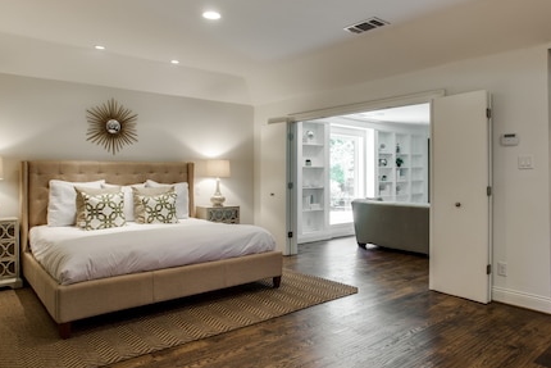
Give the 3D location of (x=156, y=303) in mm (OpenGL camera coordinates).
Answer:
(-1031, -1041, -3725)

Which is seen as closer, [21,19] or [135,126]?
[21,19]

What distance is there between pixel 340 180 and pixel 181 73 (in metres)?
3.89

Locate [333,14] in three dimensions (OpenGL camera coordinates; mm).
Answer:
(504, 1454, -3450)

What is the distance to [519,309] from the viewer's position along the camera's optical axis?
3.49 m

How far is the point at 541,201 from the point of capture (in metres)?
3.38

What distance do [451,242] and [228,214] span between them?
121 inches

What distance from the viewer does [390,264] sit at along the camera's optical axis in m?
5.29

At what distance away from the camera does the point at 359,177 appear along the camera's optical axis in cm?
837

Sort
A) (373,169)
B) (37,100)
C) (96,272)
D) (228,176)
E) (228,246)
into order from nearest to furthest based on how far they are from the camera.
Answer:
(96,272) < (228,246) < (37,100) < (228,176) < (373,169)

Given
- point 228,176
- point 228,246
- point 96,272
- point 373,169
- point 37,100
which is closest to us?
point 96,272

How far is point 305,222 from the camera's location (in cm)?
731

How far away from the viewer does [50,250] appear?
11.7ft

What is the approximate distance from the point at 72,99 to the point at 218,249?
2.75 m

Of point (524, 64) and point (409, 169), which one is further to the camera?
point (409, 169)

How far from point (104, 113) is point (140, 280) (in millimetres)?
2704

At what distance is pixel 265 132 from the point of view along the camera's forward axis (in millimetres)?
6224

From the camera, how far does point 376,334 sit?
305cm

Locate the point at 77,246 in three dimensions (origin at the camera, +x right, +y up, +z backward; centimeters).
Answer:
(-152, -48, -330)

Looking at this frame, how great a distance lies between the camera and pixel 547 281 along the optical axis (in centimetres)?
337

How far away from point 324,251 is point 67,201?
350cm

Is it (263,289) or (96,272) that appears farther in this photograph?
(263,289)

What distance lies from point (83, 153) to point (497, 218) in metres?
4.67
